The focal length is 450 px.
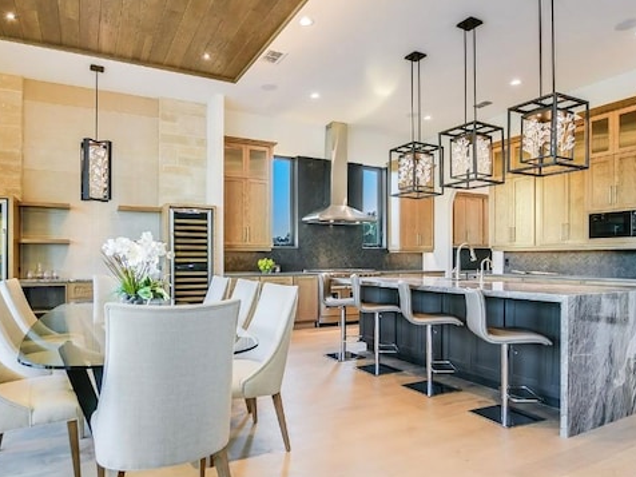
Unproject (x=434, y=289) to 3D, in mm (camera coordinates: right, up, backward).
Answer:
(959, -423, -3733)

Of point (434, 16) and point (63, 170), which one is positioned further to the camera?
point (63, 170)

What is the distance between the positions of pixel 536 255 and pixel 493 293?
4.26 meters

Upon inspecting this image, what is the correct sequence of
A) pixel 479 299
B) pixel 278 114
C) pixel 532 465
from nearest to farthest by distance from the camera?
pixel 532 465 → pixel 479 299 → pixel 278 114

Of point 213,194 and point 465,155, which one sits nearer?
point 465,155

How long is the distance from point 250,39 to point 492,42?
96.0 inches

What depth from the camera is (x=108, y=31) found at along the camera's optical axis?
437cm

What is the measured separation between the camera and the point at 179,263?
5.76 metres

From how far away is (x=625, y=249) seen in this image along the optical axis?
18.4 ft

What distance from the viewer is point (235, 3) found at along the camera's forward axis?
391cm

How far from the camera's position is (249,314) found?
3.22m

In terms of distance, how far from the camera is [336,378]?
4096 mm

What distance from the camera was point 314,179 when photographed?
298 inches

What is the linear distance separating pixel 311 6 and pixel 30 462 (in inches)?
153

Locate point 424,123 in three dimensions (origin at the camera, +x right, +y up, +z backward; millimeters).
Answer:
(1751, 1896, -7623)

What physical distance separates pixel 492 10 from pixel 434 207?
466 cm

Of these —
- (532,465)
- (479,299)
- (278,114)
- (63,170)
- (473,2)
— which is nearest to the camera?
(532,465)

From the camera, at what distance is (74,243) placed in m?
5.67

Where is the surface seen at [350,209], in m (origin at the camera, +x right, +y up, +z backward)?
(0.52, 0.47, -7.39)

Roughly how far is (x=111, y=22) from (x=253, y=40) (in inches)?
52.3

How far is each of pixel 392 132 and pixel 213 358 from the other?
7292 mm

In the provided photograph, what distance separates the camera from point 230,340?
1655 mm

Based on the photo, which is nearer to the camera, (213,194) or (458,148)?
(458,148)
